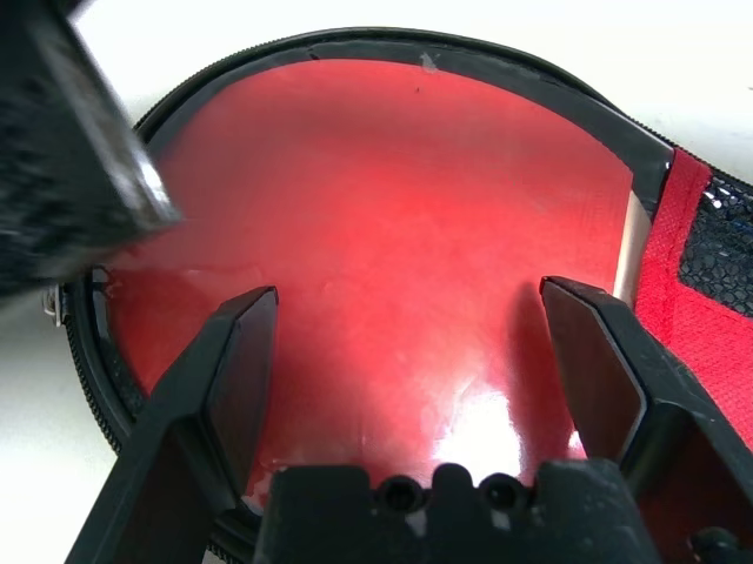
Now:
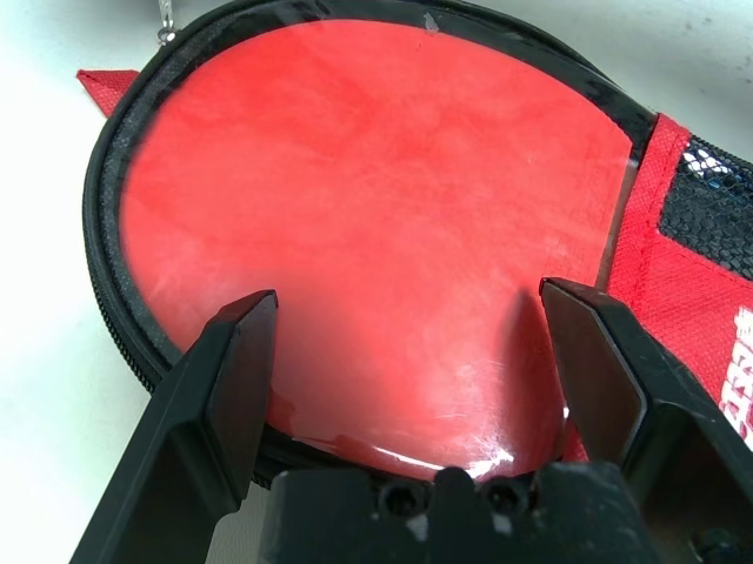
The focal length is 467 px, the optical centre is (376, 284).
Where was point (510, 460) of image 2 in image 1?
hidden
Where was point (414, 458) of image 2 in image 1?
hidden
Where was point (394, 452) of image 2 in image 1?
hidden
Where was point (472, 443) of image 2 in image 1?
hidden
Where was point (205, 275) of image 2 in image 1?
hidden
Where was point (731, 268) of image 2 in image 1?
out of view
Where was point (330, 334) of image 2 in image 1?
[342, 406]
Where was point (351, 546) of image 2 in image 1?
on the gripper
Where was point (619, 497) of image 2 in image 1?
on the gripper
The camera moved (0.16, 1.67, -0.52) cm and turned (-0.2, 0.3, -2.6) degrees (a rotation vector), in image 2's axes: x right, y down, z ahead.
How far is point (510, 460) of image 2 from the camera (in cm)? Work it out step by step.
Match in image 1: hidden, so can't triangulate
Depth ≈ 11.5 cm
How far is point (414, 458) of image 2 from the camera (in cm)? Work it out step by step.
Match in image 1: hidden, so can't triangulate
Depth ≈ 11.2 cm
